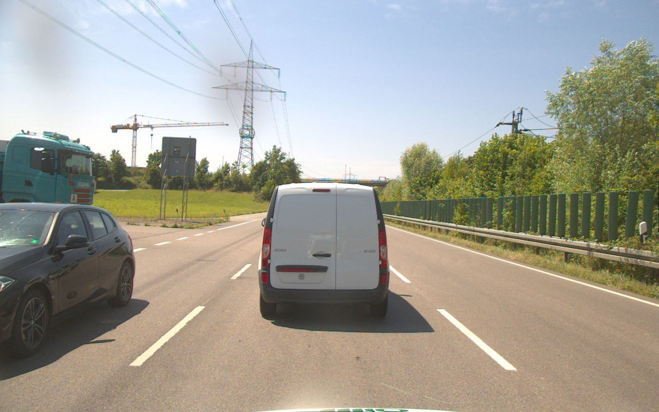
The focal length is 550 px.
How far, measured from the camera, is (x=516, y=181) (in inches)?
1021

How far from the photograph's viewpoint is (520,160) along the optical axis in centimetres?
2582

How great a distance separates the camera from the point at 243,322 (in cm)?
701

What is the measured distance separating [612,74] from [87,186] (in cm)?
1854

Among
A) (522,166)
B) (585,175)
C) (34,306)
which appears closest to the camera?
(34,306)

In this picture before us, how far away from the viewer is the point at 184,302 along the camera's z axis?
8475 mm

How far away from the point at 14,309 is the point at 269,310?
293 centimetres

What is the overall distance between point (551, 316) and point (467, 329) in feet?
5.55

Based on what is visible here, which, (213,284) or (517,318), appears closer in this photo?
(517,318)

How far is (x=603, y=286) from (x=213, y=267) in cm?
845

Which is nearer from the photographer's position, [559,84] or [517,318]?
[517,318]

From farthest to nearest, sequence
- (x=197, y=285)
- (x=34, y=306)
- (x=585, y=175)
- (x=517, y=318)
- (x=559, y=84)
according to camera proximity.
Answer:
(x=559, y=84)
(x=585, y=175)
(x=197, y=285)
(x=517, y=318)
(x=34, y=306)

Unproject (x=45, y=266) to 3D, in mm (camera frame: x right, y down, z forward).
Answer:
(-3162, 665, 6047)

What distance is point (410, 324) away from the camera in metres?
7.15

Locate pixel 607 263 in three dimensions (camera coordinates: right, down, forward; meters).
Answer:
(6.50, 1.37, 13.23)

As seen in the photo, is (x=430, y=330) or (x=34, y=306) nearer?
(x=34, y=306)

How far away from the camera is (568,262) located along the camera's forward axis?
14908 millimetres

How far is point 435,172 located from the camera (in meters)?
51.6

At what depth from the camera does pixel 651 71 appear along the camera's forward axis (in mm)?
18788

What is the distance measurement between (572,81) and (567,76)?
4.18 feet

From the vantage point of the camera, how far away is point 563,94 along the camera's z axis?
812 inches

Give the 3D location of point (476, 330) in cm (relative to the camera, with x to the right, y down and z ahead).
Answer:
(177, 152, 694)

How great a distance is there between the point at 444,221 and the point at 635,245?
735 inches
